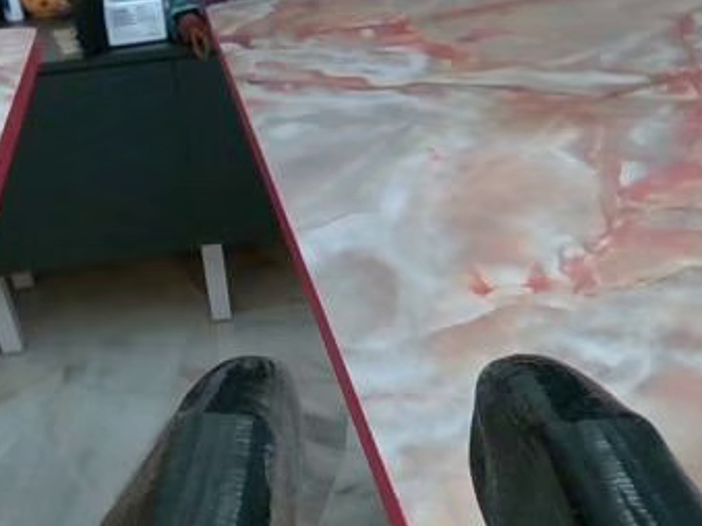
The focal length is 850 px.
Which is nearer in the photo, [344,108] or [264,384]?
[264,384]

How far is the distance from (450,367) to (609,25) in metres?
0.457

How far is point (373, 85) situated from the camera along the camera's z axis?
0.564 m

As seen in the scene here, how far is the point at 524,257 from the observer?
1.153 ft

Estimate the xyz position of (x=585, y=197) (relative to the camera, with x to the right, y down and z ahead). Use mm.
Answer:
(110, -30, 398)

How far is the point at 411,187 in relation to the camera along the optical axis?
1.377 ft

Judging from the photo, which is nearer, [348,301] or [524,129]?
[348,301]

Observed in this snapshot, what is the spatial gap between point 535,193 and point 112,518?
355mm

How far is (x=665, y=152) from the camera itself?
43.8 centimetres

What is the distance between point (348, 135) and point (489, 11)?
1.003ft

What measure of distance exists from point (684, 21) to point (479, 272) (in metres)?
0.413

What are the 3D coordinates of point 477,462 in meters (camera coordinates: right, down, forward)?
(0.016, 0.026, 0.105)

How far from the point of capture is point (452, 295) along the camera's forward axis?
32.9 cm

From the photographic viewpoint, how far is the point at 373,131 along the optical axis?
0.492m

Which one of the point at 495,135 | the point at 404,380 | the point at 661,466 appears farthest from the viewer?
the point at 495,135

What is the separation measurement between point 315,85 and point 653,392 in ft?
1.190

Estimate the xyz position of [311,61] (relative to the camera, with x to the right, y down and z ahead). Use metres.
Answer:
(-0.029, -0.147, 0.622)

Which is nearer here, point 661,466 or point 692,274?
point 661,466

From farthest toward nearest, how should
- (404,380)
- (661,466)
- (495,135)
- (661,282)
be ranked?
1. (495,135)
2. (661,282)
3. (404,380)
4. (661,466)

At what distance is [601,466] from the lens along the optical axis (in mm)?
70

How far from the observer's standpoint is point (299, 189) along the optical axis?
1.395ft

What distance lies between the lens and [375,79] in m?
0.577

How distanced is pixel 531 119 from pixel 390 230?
156 millimetres
